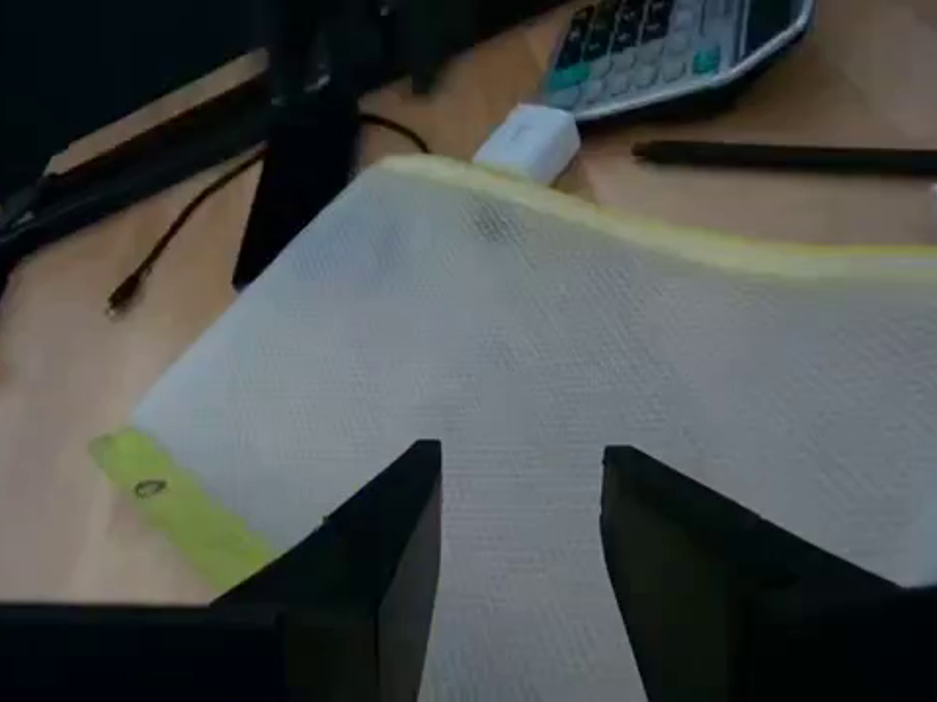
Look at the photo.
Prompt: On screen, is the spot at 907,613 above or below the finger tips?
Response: below

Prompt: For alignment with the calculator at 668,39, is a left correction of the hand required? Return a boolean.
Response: false

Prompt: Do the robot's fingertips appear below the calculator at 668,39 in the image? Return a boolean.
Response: true

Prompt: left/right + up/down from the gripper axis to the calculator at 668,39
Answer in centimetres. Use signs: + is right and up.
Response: [10.7, 10.0]

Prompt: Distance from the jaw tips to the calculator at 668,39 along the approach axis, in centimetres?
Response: 27.8

